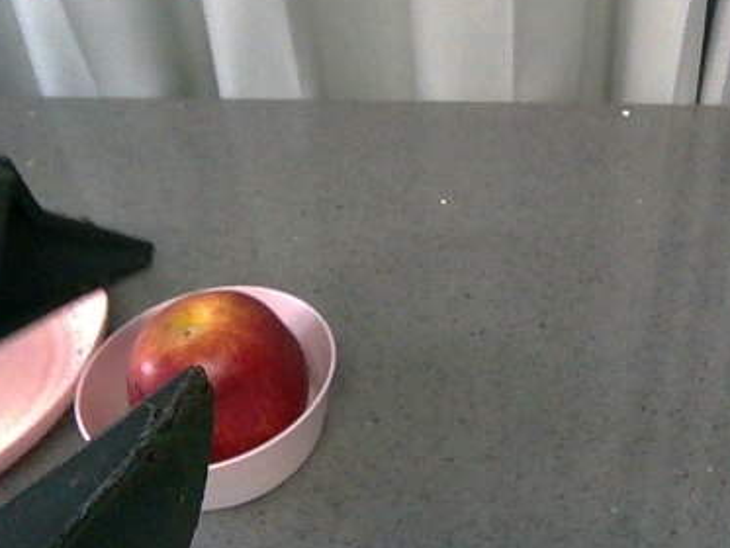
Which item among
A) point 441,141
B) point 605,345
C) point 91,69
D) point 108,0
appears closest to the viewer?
point 605,345

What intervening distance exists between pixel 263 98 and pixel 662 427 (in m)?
0.490

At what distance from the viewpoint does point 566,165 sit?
592 mm

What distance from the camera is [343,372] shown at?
43.6 cm

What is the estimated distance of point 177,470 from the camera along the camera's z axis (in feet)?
0.308

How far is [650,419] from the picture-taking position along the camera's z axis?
391 millimetres

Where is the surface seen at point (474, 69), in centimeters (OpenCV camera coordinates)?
(9.8, -18.3, 68.1)

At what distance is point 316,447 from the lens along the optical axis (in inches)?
15.64

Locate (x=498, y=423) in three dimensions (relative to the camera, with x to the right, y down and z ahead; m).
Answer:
(0.068, 0.076, 0.399)

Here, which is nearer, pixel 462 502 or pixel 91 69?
pixel 462 502

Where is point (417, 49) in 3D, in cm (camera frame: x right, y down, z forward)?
(4.8, -20.2, 69.1)

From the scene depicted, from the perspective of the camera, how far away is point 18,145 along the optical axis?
2.216 ft

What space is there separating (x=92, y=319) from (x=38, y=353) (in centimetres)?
3.3

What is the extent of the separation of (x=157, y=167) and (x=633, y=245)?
1.216ft

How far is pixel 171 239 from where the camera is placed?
0.554 meters

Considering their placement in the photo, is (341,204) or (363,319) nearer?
(363,319)

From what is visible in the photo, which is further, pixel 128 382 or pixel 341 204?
pixel 341 204

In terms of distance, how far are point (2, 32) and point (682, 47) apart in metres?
0.628

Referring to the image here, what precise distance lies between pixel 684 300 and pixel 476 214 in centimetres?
15.8

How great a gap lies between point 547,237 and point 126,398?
0.911 ft

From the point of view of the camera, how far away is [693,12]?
0.604m

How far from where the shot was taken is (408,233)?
537mm

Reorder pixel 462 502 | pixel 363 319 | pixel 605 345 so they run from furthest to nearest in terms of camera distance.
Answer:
pixel 363 319
pixel 605 345
pixel 462 502
